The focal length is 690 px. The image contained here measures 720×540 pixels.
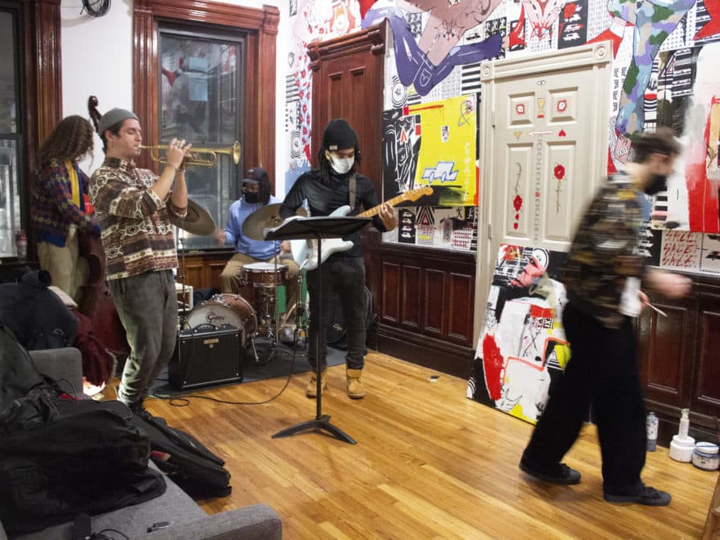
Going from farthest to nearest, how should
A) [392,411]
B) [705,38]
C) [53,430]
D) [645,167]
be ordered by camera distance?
1. [392,411]
2. [705,38]
3. [645,167]
4. [53,430]

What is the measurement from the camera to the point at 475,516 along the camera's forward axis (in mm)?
2861

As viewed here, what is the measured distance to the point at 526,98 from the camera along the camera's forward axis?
435 centimetres

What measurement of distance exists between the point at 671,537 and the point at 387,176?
3.47 m

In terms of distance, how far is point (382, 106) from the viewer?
558cm

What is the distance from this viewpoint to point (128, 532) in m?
1.87

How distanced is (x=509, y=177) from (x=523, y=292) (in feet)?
2.60

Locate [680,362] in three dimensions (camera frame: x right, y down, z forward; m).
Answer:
(1.68, 0.48, 3.61)

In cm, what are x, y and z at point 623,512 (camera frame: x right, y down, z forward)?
(112, 103, 292)

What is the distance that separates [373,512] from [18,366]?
60.5 inches

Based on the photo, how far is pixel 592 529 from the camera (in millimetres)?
2769

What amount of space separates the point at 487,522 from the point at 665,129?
1767 mm

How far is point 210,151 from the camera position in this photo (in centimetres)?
430

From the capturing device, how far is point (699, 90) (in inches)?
134

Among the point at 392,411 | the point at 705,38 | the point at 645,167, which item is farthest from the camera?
the point at 392,411

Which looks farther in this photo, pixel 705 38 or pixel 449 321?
pixel 449 321

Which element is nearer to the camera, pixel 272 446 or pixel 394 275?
pixel 272 446

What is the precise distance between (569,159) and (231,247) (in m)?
3.45

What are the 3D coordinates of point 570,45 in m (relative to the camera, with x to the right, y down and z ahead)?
(1.26, -1.35, 4.13)

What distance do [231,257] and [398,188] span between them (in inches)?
79.3

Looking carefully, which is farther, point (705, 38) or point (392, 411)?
point (392, 411)

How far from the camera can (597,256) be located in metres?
2.80

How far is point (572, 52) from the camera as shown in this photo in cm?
404
